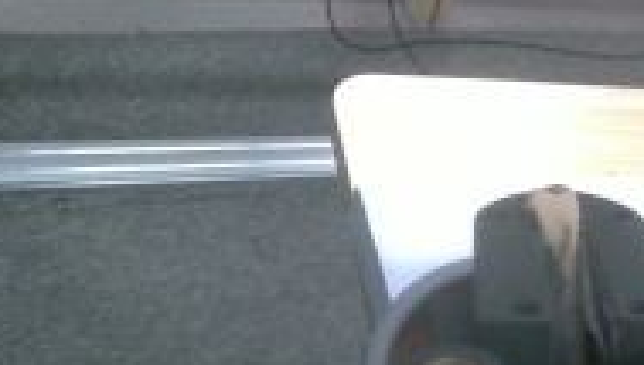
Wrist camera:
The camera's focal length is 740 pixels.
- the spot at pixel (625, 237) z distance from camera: 9 cm.
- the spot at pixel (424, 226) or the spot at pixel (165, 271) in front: The spot at pixel (424, 226).
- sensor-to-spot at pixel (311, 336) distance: 101 cm.
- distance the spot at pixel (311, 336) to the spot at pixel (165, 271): 22 cm.
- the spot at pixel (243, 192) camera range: 117 cm.
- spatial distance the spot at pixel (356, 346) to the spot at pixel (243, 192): 31 cm.
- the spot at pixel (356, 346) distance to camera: 101 cm.
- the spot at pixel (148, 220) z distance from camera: 112 cm.
